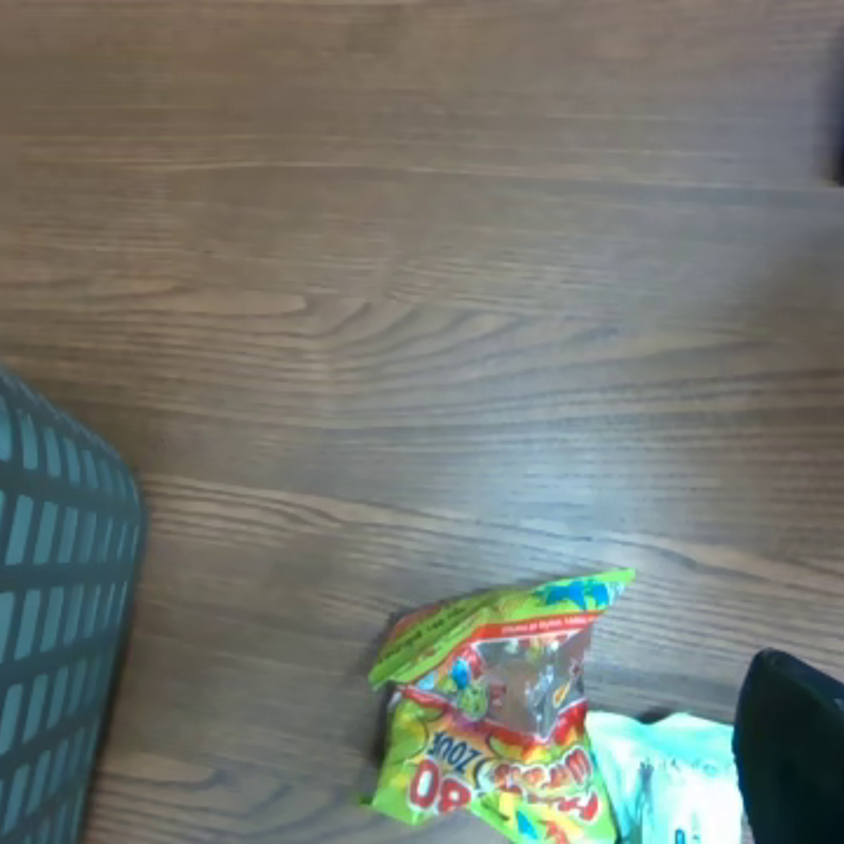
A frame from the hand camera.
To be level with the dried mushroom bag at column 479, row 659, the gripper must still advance 9 in.
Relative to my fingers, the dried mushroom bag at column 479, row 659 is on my right.
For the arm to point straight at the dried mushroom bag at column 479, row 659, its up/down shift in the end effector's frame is 8 in down.
